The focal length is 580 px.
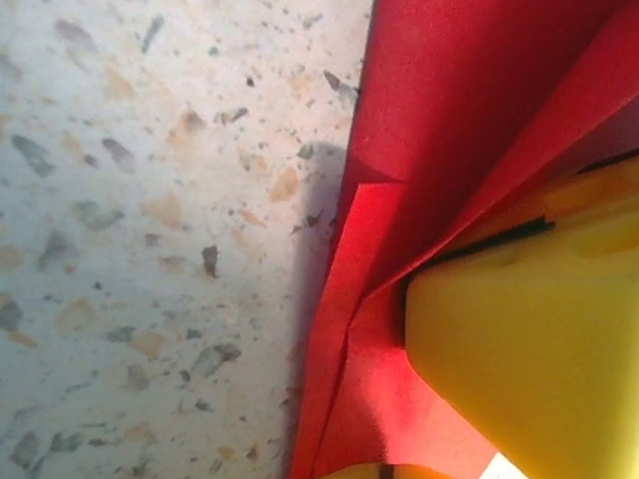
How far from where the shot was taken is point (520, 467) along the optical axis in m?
0.068

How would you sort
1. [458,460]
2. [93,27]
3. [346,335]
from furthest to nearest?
[458,460] > [346,335] > [93,27]

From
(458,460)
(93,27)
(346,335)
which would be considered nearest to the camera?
(93,27)

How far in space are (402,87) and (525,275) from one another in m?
0.029

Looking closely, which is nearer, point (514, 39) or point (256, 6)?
point (256, 6)

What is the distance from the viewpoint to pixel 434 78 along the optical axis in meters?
0.078

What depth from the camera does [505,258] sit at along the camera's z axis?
7.2cm

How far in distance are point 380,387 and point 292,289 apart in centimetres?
2.3

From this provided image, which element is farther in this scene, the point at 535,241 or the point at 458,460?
the point at 458,460

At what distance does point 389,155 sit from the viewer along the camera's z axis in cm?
7.6

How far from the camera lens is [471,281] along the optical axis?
70mm

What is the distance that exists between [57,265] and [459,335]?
47 mm

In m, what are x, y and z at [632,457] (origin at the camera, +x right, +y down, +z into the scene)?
(0.033, 0.023, 0.056)

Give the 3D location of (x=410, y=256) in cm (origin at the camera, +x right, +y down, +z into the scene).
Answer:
(1.3, 0.2, 8.2)

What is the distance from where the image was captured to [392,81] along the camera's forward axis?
0.243ft

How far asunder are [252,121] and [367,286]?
0.088 ft

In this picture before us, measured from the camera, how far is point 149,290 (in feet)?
0.206

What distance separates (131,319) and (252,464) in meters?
0.027

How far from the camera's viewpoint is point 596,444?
5.8 cm

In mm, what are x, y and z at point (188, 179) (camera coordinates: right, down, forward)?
(-13, -6, 63)

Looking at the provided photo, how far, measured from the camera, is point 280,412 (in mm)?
77

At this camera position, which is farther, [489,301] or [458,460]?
[458,460]

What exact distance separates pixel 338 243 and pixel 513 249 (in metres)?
0.023
